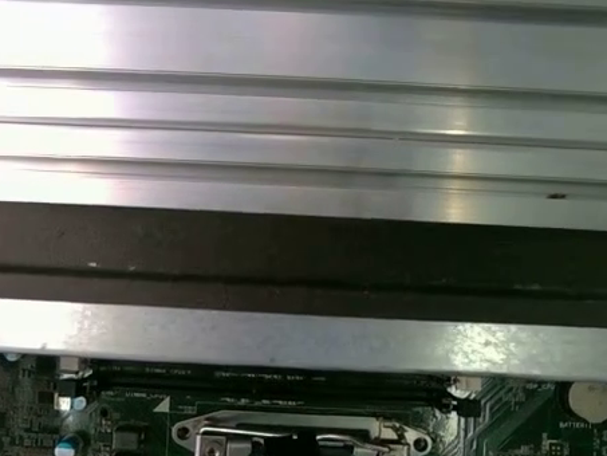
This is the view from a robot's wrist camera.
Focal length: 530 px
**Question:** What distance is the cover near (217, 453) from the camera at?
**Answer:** 7.9 in

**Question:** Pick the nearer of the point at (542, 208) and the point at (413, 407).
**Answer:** the point at (413, 407)

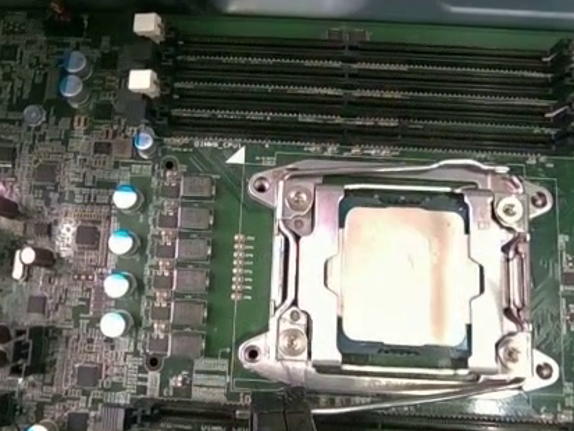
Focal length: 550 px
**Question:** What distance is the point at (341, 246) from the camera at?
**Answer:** 7.1 in

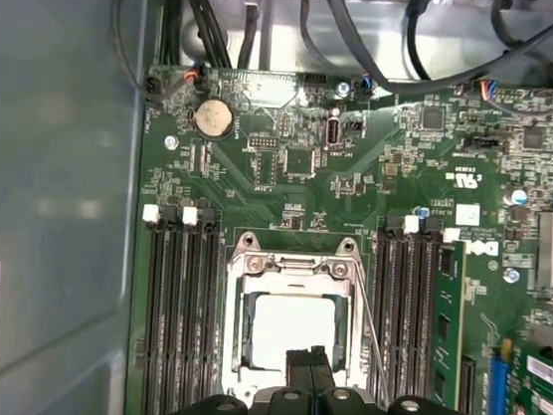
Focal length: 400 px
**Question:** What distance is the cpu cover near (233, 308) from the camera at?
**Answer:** 8.5 in

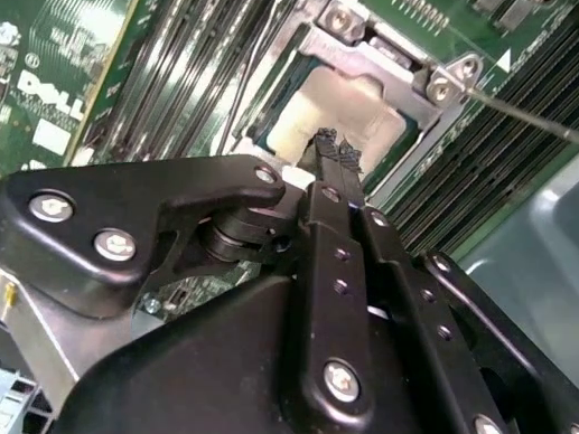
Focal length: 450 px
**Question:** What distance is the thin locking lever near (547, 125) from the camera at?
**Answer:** 4.8 in

